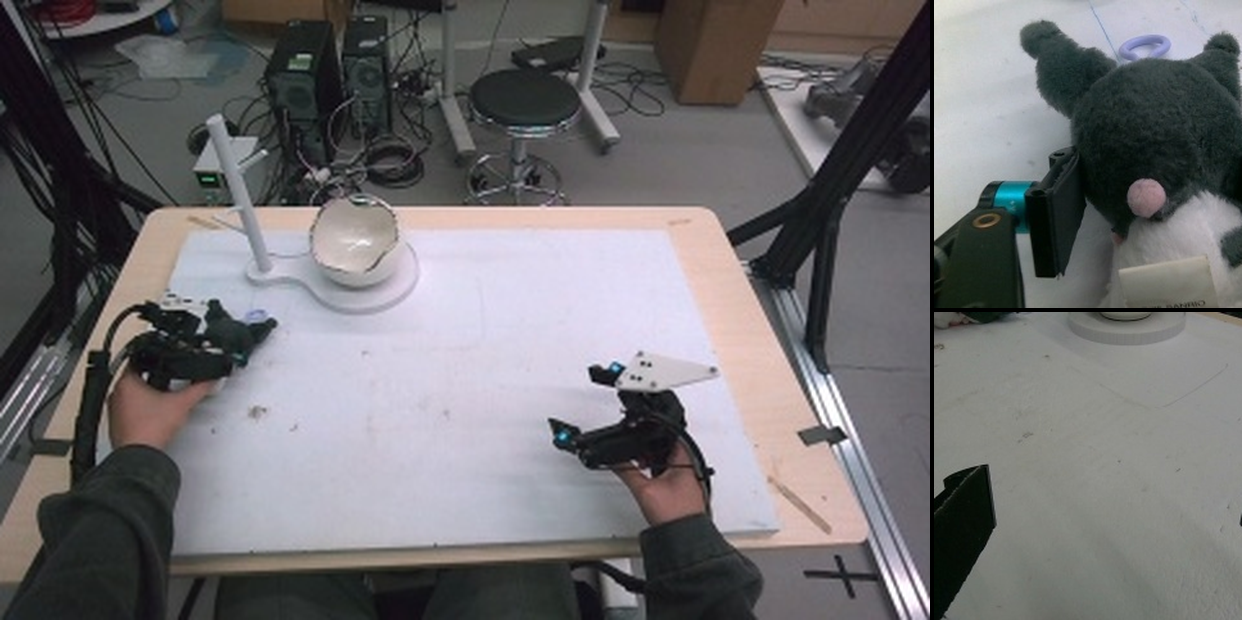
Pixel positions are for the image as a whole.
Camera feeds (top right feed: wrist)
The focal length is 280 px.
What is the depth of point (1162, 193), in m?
0.072
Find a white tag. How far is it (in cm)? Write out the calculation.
Position in the image: (1167, 285)
Edge pixels: (1123, 294), (1213, 280)
Apparent size = sqrt((1213 - 1123)^2 + (294 - 280)^2) = 91 px
Real size: about 2.0 cm
Depth = focal length * real size / apparent size = 280 * 2.0 / 91 = 6.2 cm
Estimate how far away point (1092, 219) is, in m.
0.119
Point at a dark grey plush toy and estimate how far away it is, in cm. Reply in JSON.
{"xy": [1160, 135], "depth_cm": 7.3}
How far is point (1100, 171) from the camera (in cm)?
7.9
